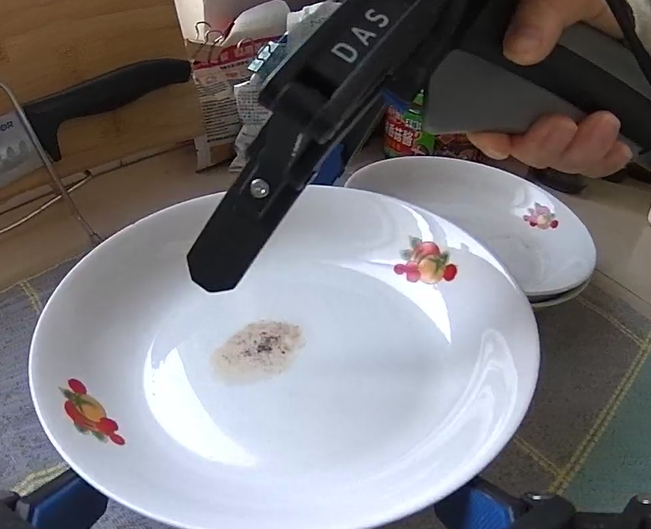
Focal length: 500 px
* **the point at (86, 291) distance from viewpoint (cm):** 17.5
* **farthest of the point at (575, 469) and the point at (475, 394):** point at (575, 469)
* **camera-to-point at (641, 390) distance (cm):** 26.1
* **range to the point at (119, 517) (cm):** 17.5
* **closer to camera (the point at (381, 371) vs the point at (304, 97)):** point at (304, 97)
